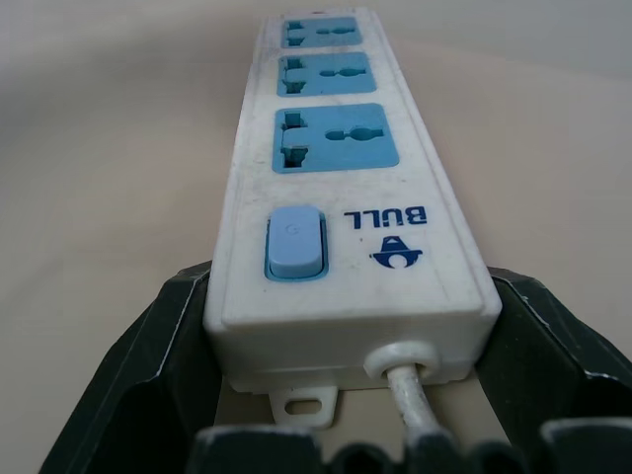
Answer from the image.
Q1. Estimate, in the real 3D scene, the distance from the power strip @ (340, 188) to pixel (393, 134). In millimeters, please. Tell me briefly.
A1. About 28 mm apart.

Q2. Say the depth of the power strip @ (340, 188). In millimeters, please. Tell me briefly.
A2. 91 mm, roughly.

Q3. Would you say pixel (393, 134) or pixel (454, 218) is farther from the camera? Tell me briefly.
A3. I think pixel (393, 134).

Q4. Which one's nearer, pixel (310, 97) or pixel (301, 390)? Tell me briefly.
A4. Going with pixel (301, 390).

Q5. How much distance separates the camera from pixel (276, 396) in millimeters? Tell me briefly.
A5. About 86 mm from the camera.

